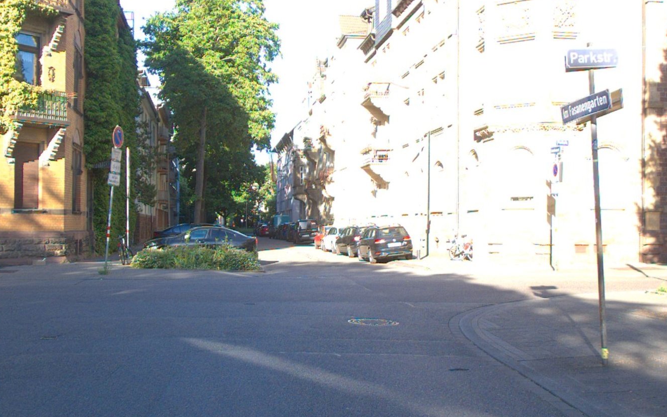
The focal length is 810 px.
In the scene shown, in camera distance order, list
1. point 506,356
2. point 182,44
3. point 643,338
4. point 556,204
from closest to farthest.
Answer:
point 506,356
point 643,338
point 556,204
point 182,44

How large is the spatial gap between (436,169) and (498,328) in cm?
2510

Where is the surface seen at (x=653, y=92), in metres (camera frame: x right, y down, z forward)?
(11.14, -3.84, 28.70)

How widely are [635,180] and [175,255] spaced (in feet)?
52.8

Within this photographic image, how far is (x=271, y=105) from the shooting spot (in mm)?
50389

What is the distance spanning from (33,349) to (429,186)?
28.9 m

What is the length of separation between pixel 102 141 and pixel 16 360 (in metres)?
23.6

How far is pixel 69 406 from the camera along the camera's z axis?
649 centimetres

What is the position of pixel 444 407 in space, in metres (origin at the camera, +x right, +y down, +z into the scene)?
(0.92, 1.56, 6.73)

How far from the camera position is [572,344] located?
10.1 metres

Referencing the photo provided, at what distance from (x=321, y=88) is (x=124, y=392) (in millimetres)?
69958

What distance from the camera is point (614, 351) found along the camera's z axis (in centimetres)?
929

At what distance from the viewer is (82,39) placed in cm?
3000

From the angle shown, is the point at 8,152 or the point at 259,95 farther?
the point at 259,95

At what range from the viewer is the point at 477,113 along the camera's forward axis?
3000 centimetres

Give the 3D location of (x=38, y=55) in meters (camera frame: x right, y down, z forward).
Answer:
(-9.58, -4.74, 26.13)

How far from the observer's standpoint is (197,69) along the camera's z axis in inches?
1834

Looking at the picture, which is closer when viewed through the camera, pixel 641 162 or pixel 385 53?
pixel 641 162

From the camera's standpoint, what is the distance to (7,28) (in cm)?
2468

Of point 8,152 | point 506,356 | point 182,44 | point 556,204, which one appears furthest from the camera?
point 182,44

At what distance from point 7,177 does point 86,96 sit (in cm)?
673

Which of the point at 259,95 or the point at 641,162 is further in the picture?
the point at 259,95

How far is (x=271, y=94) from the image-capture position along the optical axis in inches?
1936
